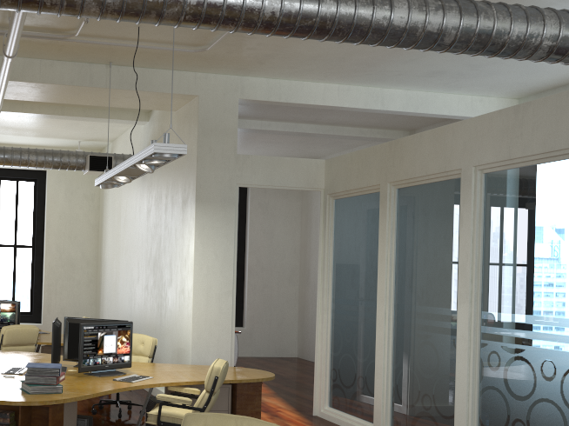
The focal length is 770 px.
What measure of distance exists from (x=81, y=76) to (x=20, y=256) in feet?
49.4

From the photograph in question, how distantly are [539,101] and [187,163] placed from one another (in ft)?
15.2

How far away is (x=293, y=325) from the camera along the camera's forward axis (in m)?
17.9

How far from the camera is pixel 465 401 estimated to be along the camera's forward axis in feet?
25.5

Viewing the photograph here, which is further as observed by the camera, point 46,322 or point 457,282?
point 46,322

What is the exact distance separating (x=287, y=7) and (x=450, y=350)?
14.7ft

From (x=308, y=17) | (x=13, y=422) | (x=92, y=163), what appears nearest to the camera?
(x=308, y=17)

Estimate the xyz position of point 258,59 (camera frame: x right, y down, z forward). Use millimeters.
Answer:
(-328, -1841, 9569)

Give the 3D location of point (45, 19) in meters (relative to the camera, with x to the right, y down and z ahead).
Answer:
(-2.45, -2.03, 7.82)

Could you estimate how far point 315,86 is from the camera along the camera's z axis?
35.2 feet

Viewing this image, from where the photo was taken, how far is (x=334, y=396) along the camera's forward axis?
1024cm

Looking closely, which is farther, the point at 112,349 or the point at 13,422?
the point at 112,349

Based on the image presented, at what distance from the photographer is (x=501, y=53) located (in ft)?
18.7

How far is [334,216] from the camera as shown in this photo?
10.6 metres

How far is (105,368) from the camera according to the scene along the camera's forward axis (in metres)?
7.88

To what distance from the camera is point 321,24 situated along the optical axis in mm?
5077

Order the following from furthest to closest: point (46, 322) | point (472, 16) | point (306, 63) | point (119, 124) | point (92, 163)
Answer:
1. point (46, 322)
2. point (119, 124)
3. point (92, 163)
4. point (306, 63)
5. point (472, 16)

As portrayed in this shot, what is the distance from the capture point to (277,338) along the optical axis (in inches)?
699

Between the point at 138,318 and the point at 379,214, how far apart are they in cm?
493

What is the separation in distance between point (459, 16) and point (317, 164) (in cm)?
533

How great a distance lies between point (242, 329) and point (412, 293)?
29.8 ft

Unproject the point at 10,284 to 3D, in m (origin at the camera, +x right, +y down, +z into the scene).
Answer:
(-8.39, 2.20, 22.83)

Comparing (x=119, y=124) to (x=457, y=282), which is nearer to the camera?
(x=457, y=282)
